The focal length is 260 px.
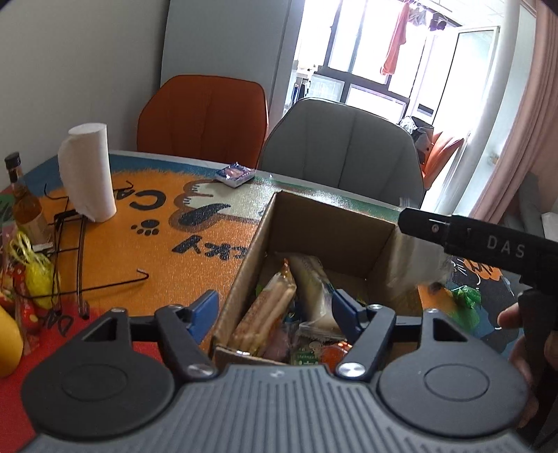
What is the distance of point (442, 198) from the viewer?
1712mm

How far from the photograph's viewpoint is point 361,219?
11.44 inches

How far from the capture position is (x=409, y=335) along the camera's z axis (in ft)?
0.289

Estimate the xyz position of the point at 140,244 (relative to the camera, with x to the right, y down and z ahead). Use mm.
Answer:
(-183, 15, 315)

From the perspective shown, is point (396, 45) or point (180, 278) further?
point (396, 45)

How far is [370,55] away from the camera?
7.726ft

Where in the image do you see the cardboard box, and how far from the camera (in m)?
[331, 223], 0.300 m

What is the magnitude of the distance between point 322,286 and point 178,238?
8.20 inches

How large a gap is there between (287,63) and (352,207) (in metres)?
0.613

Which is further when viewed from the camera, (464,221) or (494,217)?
(494,217)

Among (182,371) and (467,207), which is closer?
(182,371)

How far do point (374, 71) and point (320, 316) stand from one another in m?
3.188

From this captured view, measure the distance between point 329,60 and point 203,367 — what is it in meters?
3.212

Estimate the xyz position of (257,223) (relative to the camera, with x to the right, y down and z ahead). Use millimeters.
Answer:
(-31, -16, 404)

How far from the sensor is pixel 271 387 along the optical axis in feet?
0.176

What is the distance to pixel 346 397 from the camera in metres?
0.049

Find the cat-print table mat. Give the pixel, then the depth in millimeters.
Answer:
(139, 251), 307 millimeters

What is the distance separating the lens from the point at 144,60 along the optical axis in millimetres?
715

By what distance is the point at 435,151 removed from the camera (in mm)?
1628

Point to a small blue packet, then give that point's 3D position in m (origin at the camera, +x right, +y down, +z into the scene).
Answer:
(234, 174), at (-0.081, -0.113, 0.484)
